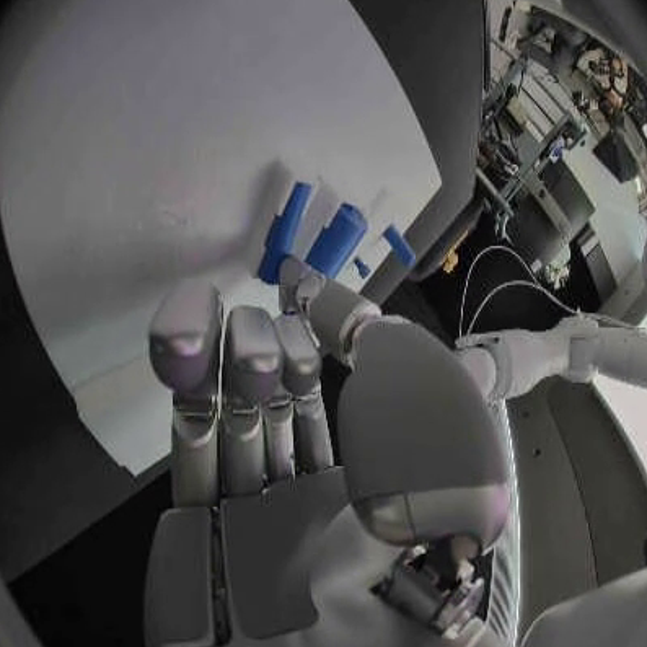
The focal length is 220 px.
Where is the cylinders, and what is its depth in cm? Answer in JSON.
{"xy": [334, 238], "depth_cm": 13.1}
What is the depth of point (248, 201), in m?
0.10
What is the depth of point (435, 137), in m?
0.16
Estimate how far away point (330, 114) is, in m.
0.09
